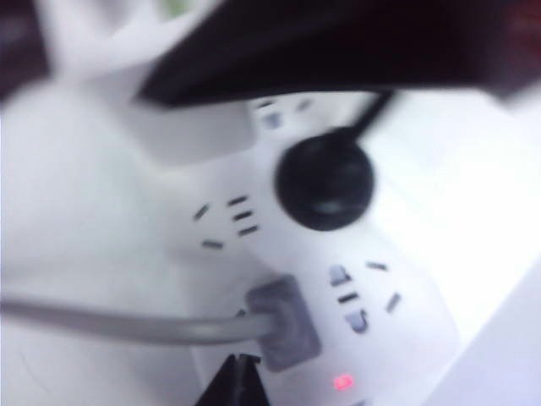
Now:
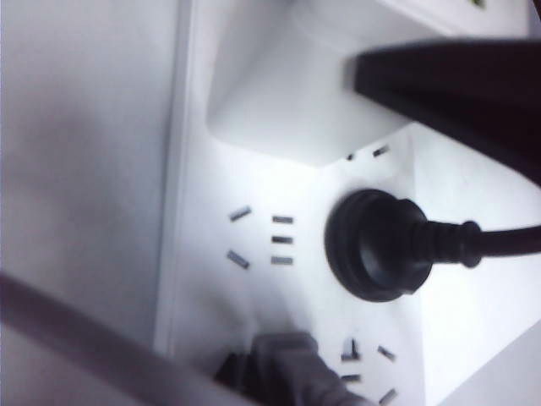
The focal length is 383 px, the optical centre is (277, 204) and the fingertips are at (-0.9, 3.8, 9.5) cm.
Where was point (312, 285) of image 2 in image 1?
[281, 238]
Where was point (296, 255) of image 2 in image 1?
[258, 222]
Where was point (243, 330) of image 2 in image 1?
[234, 291]
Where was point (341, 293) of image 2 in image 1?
[310, 234]
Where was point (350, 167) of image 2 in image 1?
[279, 133]
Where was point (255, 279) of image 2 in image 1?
[231, 252]
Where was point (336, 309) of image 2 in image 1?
[311, 248]
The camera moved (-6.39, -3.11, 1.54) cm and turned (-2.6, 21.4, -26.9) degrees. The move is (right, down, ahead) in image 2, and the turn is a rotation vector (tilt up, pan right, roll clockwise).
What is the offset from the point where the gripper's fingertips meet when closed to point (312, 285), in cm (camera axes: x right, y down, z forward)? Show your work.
Match in image 1: (281, 238)
Lens distortion: small
Without the rotation = (281, 238) rotated by (2.6, -21.4, 26.9) degrees = (124, 186)
Disparity in x = 124 - 312 = -188 px
Pixels from centre = 124 - 277 = -153 px
Depth = (focal length * move right - pixels from centre * move ahead) / disparity = (383 * (-6.39) - (-153) * 1.54) / (-188) = (-2447.37 - (-235.62)) / (-188) = -2211.75 / (-188) = 11.8 cm
Right of the camera = (x - centre x) * depth / focal length = (312 - 277) * 11.8 / 383 = 1.1 cm
Down from the camera = (y - centre y) * depth / focal length = (285 - 204) * 11.8 / 383 = 2.5 cm
From the fingertips = (right, down, depth) - fingertips = (1.1, 2.5, 11.8) - (-0.9, 3.8, 9.5) = (2.0, -1.3, 2.3) cm
Between the fingers? no
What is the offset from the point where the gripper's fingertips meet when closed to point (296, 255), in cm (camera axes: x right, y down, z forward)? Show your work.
Match in image 1: (258, 222)
Lens distortion: small
Without the rotation = (258, 222) rotated by (2.6, -21.4, 26.9) degrees = (108, 159)
Disparity in x = 108 - 296 = -188 px
Pixels from centre = 108 - 277 = -169 px
Depth = (focal length * move right - pixels from centre * move ahead) / disparity = (383 * (-6.39) - (-169) * 1.54) / (-188) = (-2447.37 - (-260.26)) / (-188) = -2187.11 / (-188) = 11.6 cm
Right of the camera = (x - centre x) * depth / focal length = (296 - 277) * 11.6 / 383 = 0.6 cm
Down from the camera = (y - centre y) * depth / focal length = (255 - 204) * 11.6 / 383 = 1.5 cm
From the fingertips = (right, down, depth) - fingertips = (0.6, 1.5, 11.6) - (-0.9, 3.8, 9.5) = (1.5, -2.3, 2.1) cm
Between the fingers? no
